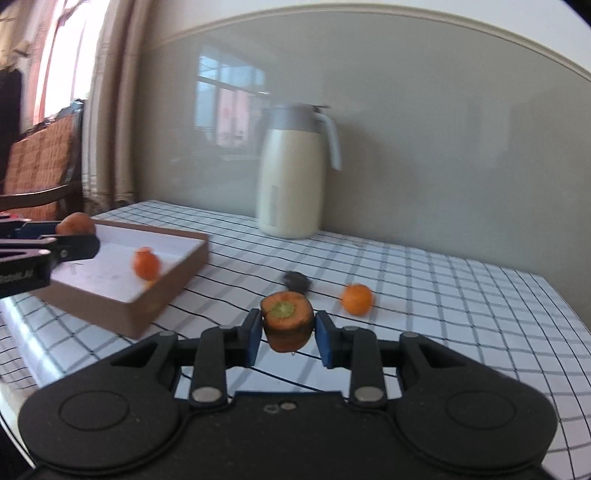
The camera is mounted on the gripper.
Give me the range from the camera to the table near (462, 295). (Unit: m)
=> 0.373 m
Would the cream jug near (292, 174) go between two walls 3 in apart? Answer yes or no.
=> No
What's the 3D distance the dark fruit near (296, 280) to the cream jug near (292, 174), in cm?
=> 23.9 cm
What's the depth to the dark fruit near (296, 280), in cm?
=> 35.3 cm
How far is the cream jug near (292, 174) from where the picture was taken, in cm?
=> 50.6 cm
